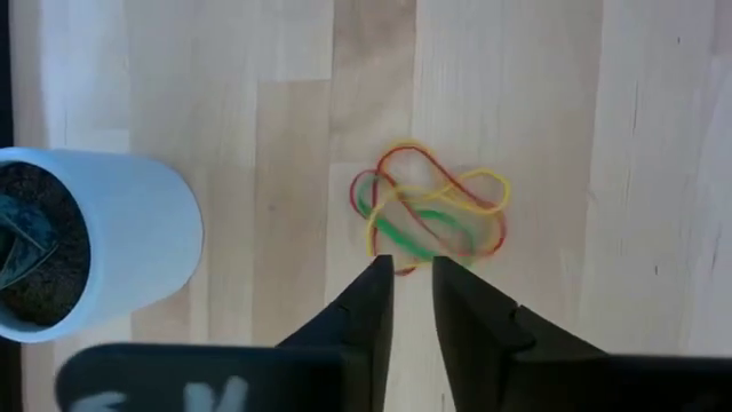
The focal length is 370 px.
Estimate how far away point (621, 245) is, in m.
0.19
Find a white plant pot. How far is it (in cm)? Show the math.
Location: (133, 196)
Endpoints: (101, 153), (101, 321)
Span in the image = 321 - 153 = 168 px
Real span ≈ 9.0 cm
Depth = focal length × real span / span in the image = 370 × 9.0 / 168 = 19.8 cm
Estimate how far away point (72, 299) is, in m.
0.18
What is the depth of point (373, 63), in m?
0.21
